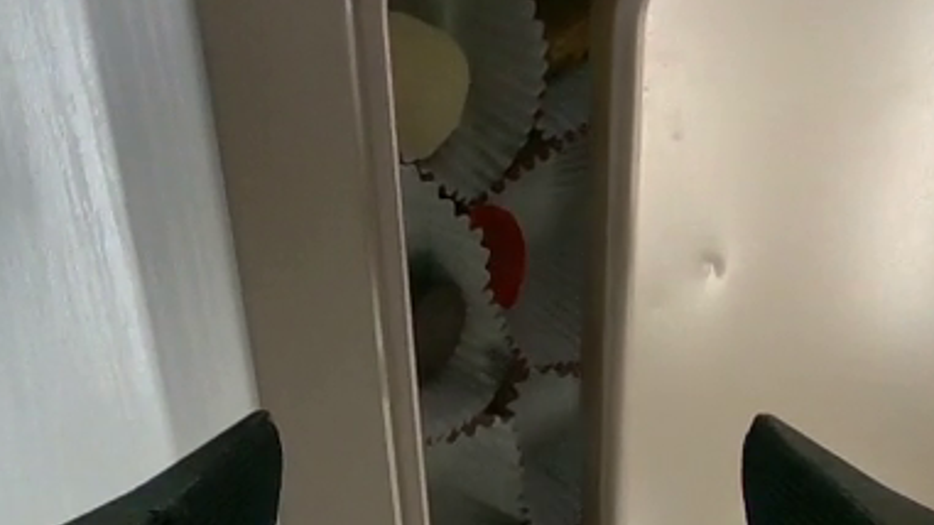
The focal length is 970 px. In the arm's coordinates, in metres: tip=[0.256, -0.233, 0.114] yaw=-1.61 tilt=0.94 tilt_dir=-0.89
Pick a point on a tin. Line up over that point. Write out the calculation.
Tin: pixel (297, 249)
Where the gripper would land: (189, 308)
Gap right in the picture ≈ 0.012 m
Gap up in the picture ≈ 0.015 m
Picture right, in the arm's axes = (cos(yaw), sin(yaw)) = (cos(-1.61), sin(-1.61)) = (-0.039, -0.999)
Picture up, in the arm's axes = (-sin(yaw), cos(yaw)) = (0.999, -0.039)
Move = gap right × picture right + gap up × picture up = 0.012 × (-0.039, -0.999) + 0.015 × (0.999, -0.039) = (0.015, -0.013) m
Target = tip + move = (0.256, -0.233) + (0.015, -0.013) = (0.271, -0.246) m
Length of the move = √(0.015² + (-0.013)²) = 0.01985 m
Already lined up (within 0.02 m)? 0.01985 < 0.02, so yes
